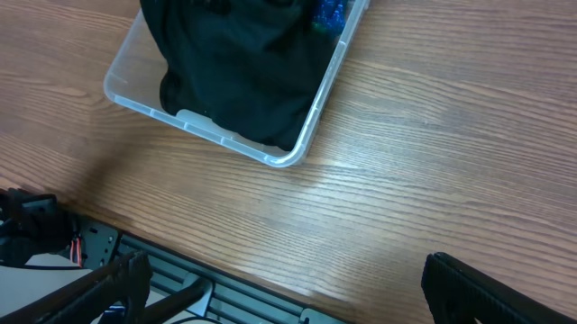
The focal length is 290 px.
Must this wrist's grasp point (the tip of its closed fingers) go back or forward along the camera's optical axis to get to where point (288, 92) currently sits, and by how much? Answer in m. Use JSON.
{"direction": "forward", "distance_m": 0.244}

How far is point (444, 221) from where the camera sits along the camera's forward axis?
39.1 cm

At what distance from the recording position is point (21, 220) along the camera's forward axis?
0.36 m

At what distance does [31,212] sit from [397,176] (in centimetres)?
51.5

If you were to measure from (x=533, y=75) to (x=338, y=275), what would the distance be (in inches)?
15.27

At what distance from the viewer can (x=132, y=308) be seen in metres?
0.08

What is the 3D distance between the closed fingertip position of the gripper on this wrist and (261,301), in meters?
0.34

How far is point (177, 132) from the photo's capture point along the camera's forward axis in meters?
0.49

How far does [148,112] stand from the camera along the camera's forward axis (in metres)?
0.35

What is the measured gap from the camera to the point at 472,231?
0.38 metres

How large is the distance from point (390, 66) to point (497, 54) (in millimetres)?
147

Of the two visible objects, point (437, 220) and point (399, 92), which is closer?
point (437, 220)

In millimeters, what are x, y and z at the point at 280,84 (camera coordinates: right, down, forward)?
(-6, -87, 332)

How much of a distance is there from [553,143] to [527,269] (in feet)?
0.55

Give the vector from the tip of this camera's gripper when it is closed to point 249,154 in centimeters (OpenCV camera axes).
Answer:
(-4.0, -4.2, 22.6)

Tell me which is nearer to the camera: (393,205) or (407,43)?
(393,205)

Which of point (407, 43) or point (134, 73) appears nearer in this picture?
point (134, 73)

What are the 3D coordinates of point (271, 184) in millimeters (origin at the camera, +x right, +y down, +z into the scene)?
(-21, 37, 445)

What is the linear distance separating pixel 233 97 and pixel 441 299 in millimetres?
297

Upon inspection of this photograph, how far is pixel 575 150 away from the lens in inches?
14.81

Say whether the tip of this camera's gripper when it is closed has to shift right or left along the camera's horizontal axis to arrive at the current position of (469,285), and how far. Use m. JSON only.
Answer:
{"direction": "right", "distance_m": 0.046}

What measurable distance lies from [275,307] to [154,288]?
0.19 m

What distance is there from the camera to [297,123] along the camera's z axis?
340mm

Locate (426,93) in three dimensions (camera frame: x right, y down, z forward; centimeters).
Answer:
(20.5, -9.9, 42.5)

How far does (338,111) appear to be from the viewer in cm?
44.5
